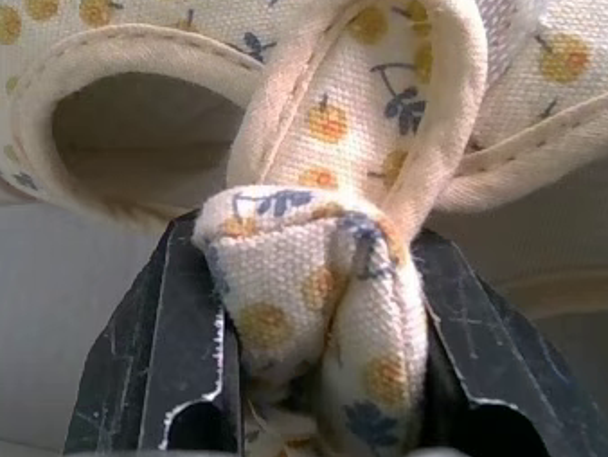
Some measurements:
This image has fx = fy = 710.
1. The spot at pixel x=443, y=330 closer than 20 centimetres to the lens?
Yes
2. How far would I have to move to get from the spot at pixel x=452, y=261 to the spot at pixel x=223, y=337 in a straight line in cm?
Straight line: 3 centimetres.
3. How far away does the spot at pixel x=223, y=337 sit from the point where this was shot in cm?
7 centimetres.
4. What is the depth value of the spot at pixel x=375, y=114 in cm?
Looks like 8 centimetres.
